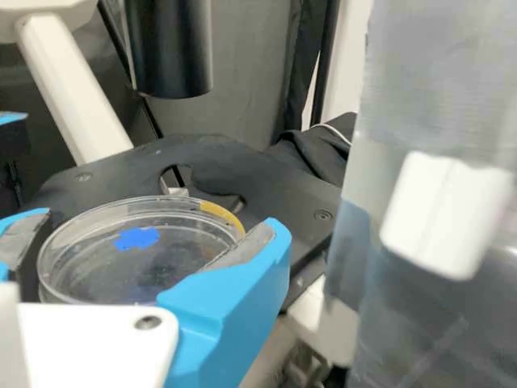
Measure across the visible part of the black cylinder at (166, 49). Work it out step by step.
True size ≈ 4.6 cm
Edge pixels: (128, 49), (211, 49)
Size in the image = 211 - 128 = 83 px
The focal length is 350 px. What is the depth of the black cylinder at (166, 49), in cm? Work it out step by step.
Depth = focal length · true size / size in the image = 350 · 4.6 / 83 = 19.4 cm
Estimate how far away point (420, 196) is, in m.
0.079
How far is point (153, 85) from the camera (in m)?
0.204
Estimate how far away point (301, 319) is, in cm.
17.8
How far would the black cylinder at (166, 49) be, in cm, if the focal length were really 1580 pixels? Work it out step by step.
Depth = focal length · true size / size in the image = 1580 · 4.6 / 83 = 87.6 cm
